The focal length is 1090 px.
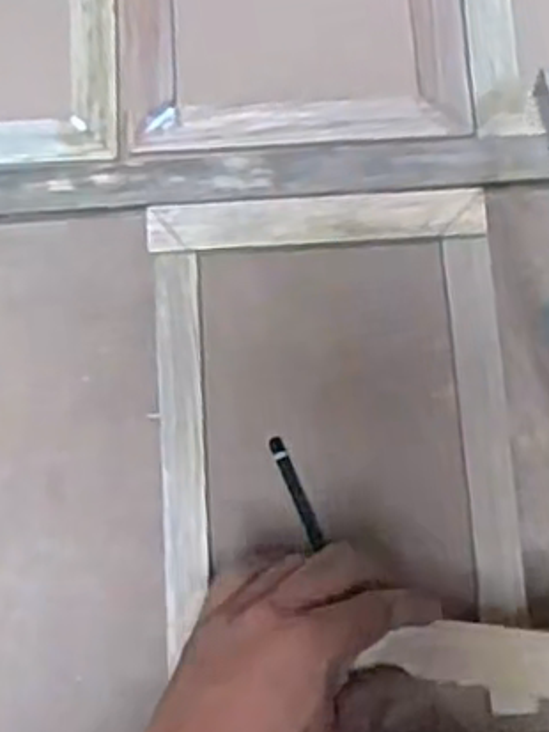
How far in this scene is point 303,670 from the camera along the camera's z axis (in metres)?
0.437

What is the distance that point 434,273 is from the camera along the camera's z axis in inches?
25.05

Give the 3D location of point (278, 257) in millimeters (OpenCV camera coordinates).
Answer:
(2, -63, 637)

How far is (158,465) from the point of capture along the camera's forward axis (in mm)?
617

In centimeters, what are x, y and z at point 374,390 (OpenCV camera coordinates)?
(5.8, 1.4, 63.0)

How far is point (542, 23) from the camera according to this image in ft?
2.166

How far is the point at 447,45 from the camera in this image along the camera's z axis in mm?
660

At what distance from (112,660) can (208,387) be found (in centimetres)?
16.1

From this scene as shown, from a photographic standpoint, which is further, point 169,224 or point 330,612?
point 169,224

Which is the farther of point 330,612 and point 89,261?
point 89,261

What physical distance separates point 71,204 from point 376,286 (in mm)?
187

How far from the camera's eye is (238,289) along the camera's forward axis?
25.07 inches

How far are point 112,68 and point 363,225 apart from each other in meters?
0.183

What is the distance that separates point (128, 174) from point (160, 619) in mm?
259

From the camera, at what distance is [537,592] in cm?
59.3

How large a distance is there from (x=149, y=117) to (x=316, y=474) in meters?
0.235

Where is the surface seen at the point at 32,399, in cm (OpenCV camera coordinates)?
(-14.2, 2.0, 63.5)

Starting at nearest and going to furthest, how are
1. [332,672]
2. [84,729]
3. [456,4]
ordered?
[332,672]
[84,729]
[456,4]

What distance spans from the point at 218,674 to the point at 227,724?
0.021 metres

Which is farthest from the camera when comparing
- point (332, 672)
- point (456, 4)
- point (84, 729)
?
point (456, 4)

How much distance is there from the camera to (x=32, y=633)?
0.608 metres

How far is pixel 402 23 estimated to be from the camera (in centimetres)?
67.5

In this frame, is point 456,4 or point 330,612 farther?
point 456,4
